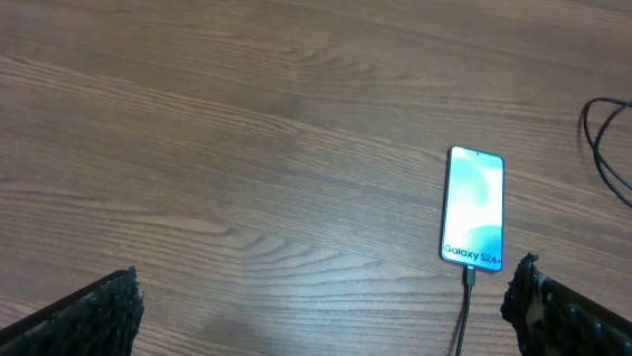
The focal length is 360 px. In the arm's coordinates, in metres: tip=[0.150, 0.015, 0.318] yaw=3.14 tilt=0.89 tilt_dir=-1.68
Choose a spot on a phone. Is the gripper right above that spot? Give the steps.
Phone: pixel (473, 208)
Spot straight below the gripper: (274, 317)
Gap right in the picture ≈ 0.246 m
Gap up in the picture ≈ 0.129 m
Picture right, in the arm's axes = (cos(yaw), sin(yaw)) = (cos(3.14), sin(3.14)) = (-1.000, 0.002)
Picture up, in the arm's axes = (-sin(yaw), cos(yaw)) = (-0.002, -1.000)
Move = gap right × picture right + gap up × picture up = 0.246 × (-1.000, 0.002) + 0.129 × (-0.002, -1.000) = (-0.246, -0.129) m
Goal = tip + move = (0.150, 0.015) + (-0.246, -0.129) = (-0.096, -0.114) m
Length of the move = √((-0.246)² + (-0.129)²) = 0.278 m
Lined up (within 0.02 m)? 0.278 ≥ 0.02, so no
